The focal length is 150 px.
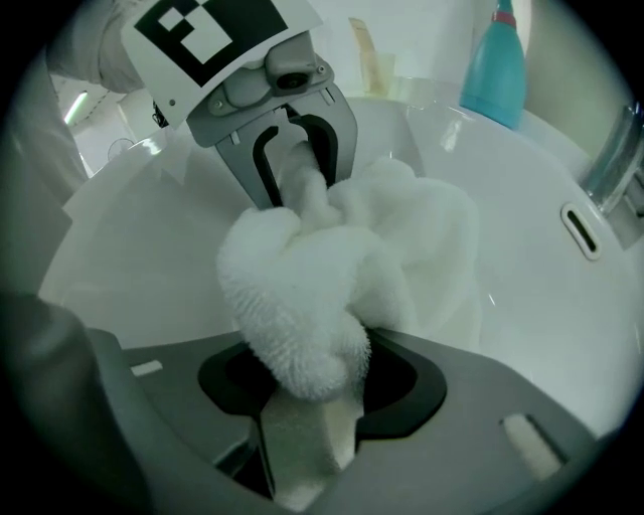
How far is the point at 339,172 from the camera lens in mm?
127

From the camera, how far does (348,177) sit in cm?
13.3

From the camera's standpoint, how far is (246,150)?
95 millimetres

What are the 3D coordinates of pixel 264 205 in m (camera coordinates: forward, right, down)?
(0.124, -0.052, -0.041)

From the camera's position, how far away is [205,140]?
0.08 metres

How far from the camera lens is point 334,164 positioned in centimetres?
12.3

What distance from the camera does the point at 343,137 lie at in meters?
0.11

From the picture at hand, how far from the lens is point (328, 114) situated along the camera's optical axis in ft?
0.30

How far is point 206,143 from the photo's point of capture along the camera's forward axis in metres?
0.08

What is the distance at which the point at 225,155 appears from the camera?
0.302ft
